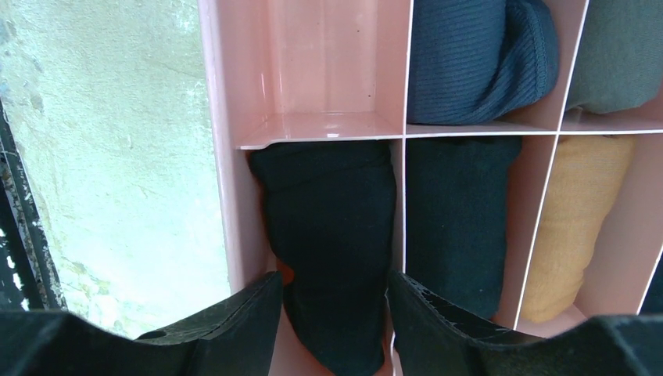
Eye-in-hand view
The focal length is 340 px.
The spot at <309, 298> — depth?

Roughly 146 mm.

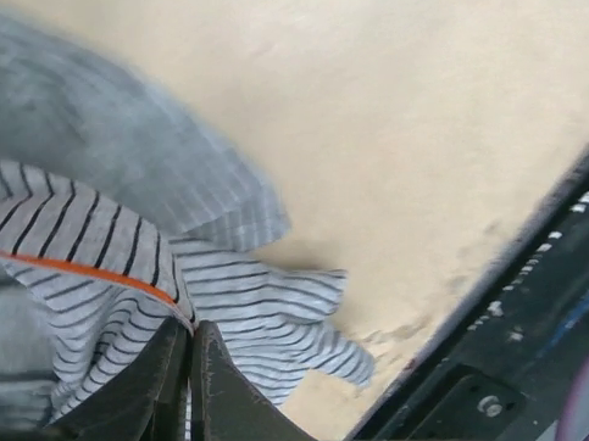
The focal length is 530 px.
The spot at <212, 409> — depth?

Roughly 80 mm.

